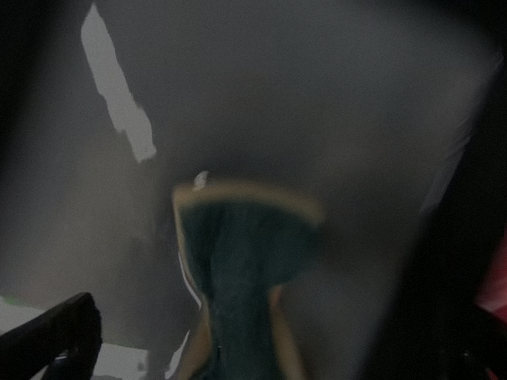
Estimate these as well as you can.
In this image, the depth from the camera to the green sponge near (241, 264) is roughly 4 in.
